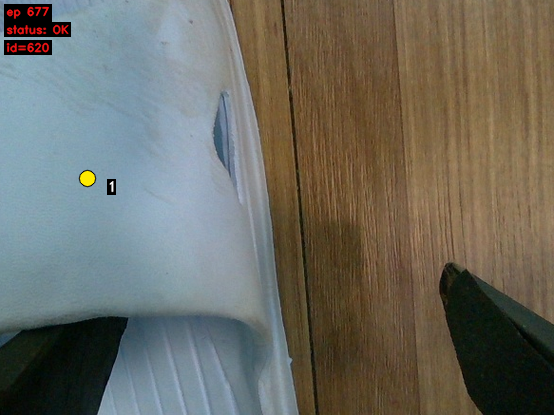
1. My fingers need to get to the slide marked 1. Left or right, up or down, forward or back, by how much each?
In the end effector's own frame, reaching the slide marked 1 takes a move of 4.0 cm left, 3.5 cm up and 1.3 cm back.
